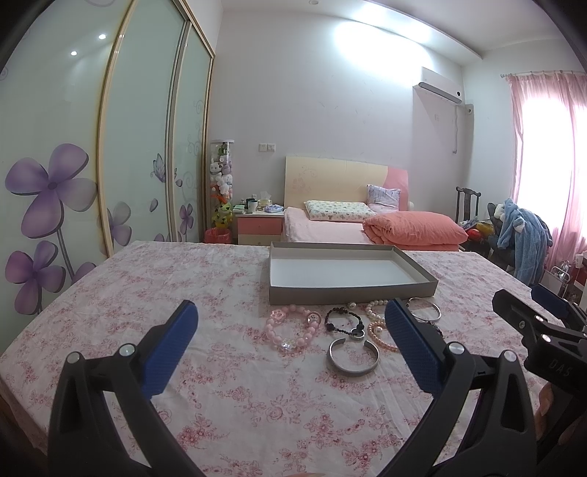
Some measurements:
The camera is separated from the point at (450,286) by 16.5 in.
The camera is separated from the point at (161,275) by 16.1 in.
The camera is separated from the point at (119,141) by 31.8 in.
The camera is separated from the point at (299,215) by 86.0 in.
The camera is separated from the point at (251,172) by 92.3 in.
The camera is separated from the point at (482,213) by 87.5 in.
